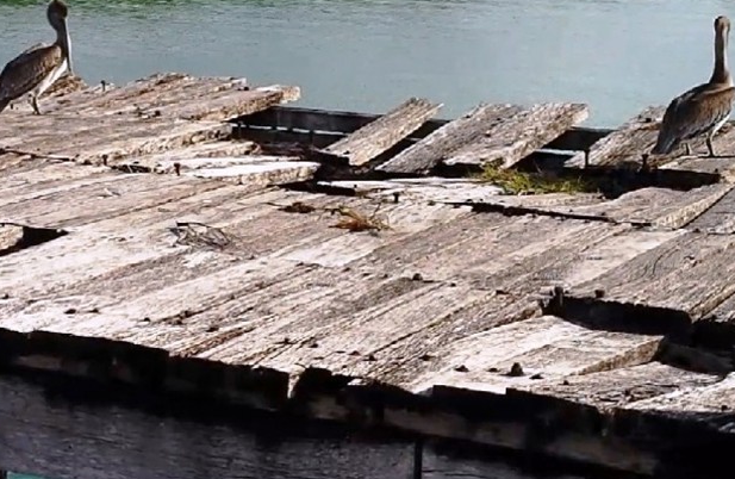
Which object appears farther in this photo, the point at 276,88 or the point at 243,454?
the point at 276,88

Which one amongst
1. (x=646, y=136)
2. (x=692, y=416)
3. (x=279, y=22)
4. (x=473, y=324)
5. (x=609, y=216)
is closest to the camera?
(x=692, y=416)

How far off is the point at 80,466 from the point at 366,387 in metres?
1.12

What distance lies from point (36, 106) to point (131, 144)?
1.84 meters

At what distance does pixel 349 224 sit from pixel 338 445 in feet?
6.94

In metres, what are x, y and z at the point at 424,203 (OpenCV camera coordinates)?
(0.25, -0.16, 7.63)

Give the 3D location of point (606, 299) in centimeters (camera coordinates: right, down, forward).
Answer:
(81, 20, 594)

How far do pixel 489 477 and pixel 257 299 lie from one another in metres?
1.27

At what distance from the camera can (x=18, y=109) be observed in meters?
10.5

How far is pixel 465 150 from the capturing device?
8862 millimetres

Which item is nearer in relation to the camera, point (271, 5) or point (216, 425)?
point (216, 425)

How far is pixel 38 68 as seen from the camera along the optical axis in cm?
1035

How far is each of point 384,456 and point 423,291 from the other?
43.6 inches

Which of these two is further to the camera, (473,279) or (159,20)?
(159,20)

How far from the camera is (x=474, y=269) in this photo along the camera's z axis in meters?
6.40

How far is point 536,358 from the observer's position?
5.20 m

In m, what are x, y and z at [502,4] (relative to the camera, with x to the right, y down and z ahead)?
(2.52, -4.40, 32.70)

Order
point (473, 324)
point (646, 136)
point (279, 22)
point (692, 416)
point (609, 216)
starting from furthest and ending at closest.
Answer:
point (279, 22) > point (646, 136) > point (609, 216) > point (473, 324) > point (692, 416)

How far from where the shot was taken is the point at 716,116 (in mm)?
8647

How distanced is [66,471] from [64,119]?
467cm

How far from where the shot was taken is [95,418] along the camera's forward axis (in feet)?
17.9

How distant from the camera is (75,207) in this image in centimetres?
730

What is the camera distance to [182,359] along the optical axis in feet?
16.7
